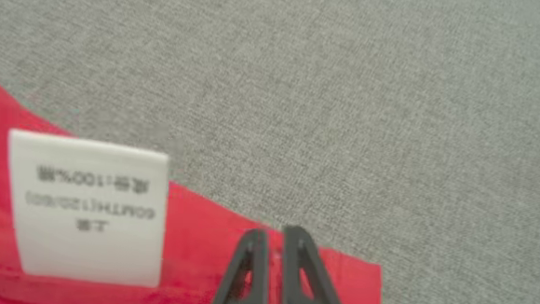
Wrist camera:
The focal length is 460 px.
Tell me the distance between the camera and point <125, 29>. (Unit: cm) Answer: 19.0 cm
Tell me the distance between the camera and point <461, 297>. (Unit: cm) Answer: 14.6 cm
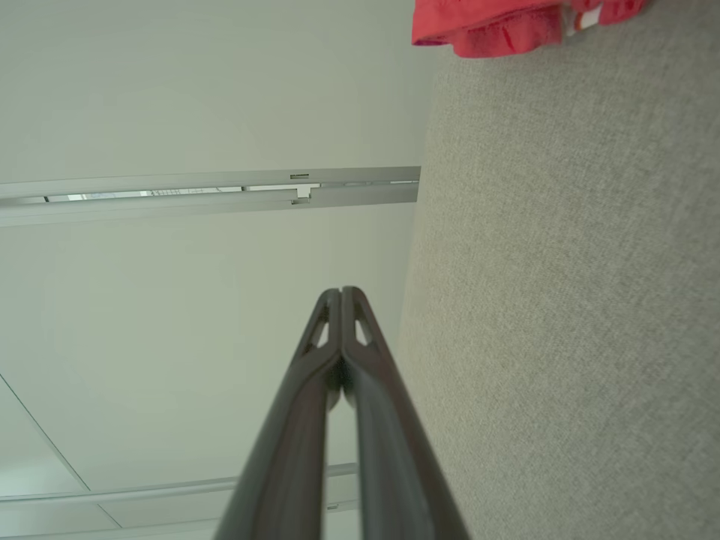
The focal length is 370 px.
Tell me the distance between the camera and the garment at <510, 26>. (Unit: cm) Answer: 16.6 cm
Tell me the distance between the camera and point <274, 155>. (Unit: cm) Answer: 59.7 cm
